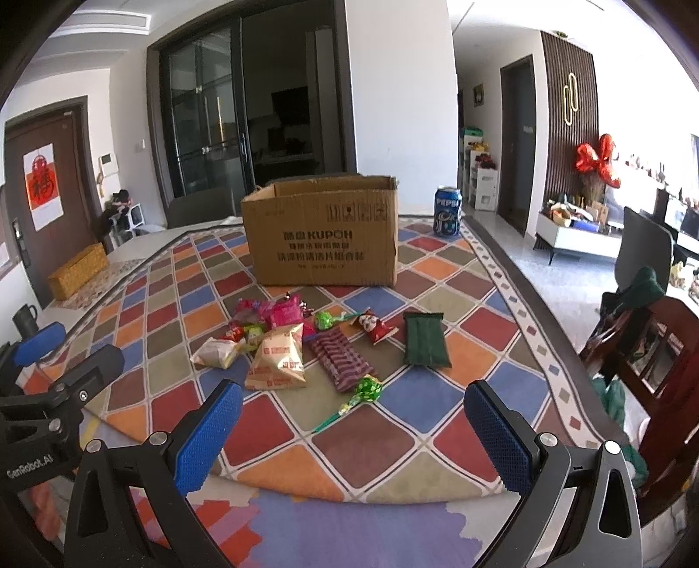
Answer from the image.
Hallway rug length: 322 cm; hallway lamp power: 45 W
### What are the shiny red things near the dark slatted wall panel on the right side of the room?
Red balloons

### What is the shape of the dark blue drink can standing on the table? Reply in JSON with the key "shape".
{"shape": "cylinder"}

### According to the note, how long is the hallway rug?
322 cm

### What's the front-to-back distance from the open brown cardboard box at (326, 233) to point (188, 191), relative to the camera, in centimetres?
135.1 centimeters.

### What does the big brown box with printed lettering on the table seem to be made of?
It seems to be made of cardboard.

